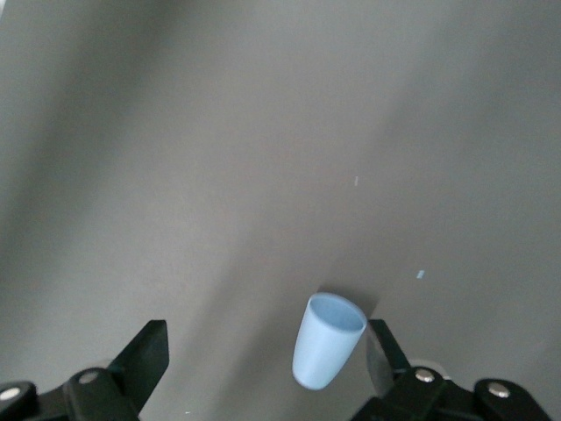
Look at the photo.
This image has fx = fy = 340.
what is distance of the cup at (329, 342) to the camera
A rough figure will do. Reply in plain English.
The distance from the camera to the cup at (329, 342) is 399 millimeters.

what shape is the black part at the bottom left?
angular and blocky, with a slanted tip

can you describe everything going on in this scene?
a pale blue cup sits on a plain grey surface, near the black gripper fingers that poke in from the bottom corners. there are a couple of tiny light specks on the surface and some soft shadows across it. the rest of the surface is empty.

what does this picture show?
it's a robot gripper's view of a light blue cup on a bare grey surface.

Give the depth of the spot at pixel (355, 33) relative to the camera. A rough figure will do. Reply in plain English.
The camera is separated from the spot at pixel (355, 33) by 404 millimeters.

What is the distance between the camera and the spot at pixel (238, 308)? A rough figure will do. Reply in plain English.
From where the picture was taken, the spot at pixel (238, 308) is about 482 millimeters away.

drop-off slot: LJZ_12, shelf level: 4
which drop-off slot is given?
the drop-off slot is LJZ_12.

